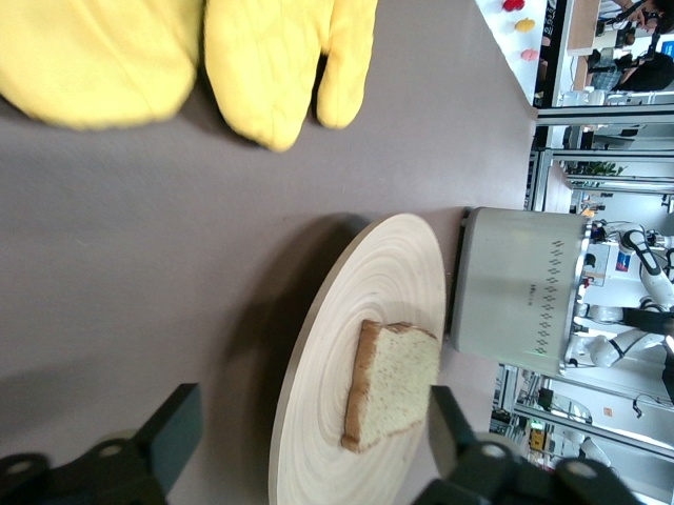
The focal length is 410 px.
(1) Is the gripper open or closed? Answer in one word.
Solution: Open
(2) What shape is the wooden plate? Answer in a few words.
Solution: Round and flat
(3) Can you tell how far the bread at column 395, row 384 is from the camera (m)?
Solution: 0.395 metres
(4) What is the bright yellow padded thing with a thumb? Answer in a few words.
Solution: An oven mitt
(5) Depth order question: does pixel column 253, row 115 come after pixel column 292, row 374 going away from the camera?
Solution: no
